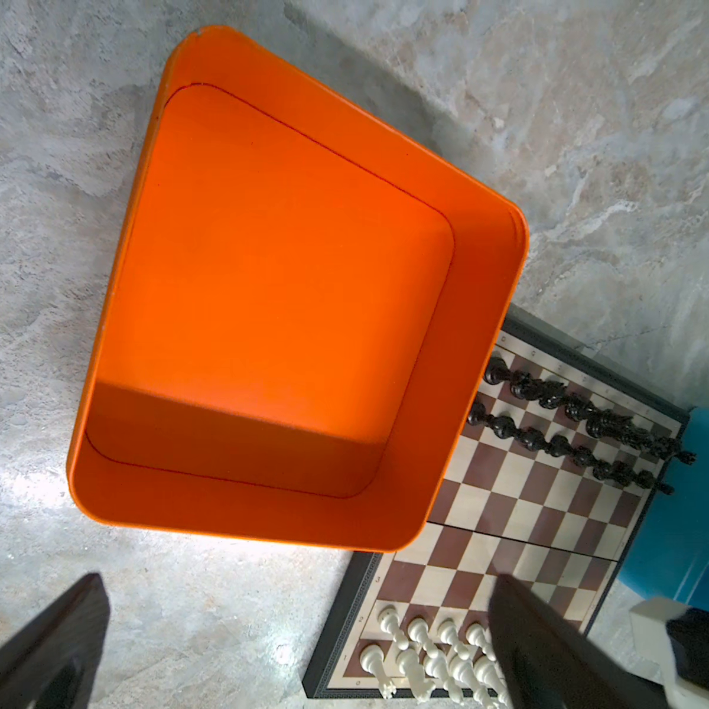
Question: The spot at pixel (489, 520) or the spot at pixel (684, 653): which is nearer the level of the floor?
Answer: spot at pixel (489, 520)

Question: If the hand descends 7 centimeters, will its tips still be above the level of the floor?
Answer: yes

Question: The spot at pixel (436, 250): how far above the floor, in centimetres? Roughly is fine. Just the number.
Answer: 0

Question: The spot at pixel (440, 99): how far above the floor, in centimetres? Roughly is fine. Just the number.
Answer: 0

